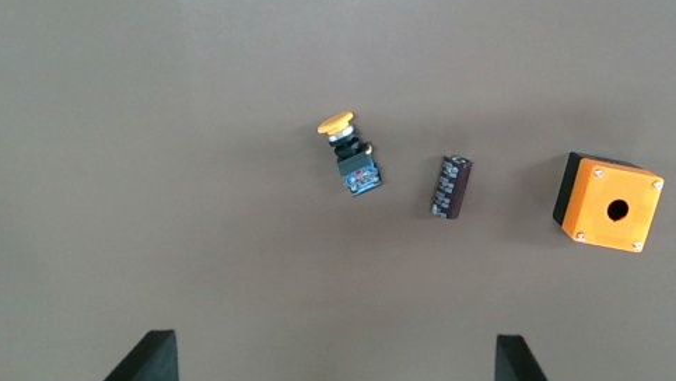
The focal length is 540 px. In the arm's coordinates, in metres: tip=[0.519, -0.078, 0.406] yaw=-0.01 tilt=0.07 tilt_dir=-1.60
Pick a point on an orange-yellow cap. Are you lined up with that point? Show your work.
Orange-yellow cap: at (340, 121)
Spot straight below the gripper: (363, 135)
Offset right in the image ≈ -0.021 m
Offset up in the image ≈ 0.020 m
Image right, in the arm's axes = (cos(yaw), sin(yaw)) = (cos(-0.01), sin(-0.01)) = (1.000, -0.010)
Image up, in the arm's axes = (-sin(yaw), cos(yaw)) = (0.010, 1.000)
Move = offset right × image right + offset up × image up = -0.021 × (1.000, -0.010) + 0.020 × (0.010, 1.000) = (-0.021, 0.020) m
Target = tip + move = (0.519, -0.078) + (-0.021, 0.020) = (0.498, -0.058) m
Length of the move = √((-0.021)² + 0.020²) = 0.029 m
Lined up (within 0.02 m)? 0.029 ≥ 0.02, so no
